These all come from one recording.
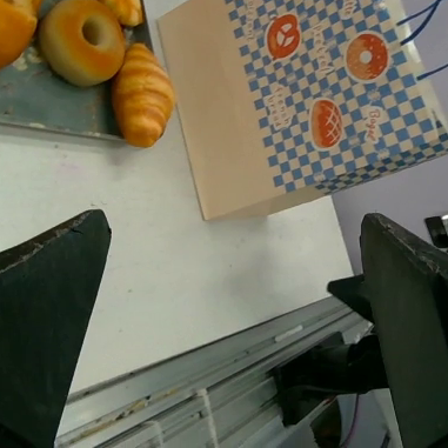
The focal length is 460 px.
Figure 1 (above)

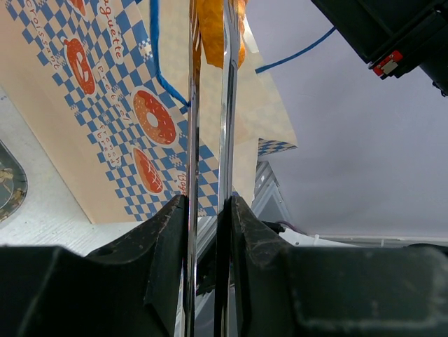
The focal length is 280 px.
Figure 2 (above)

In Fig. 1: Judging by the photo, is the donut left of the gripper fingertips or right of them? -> Left
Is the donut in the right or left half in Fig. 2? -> Left
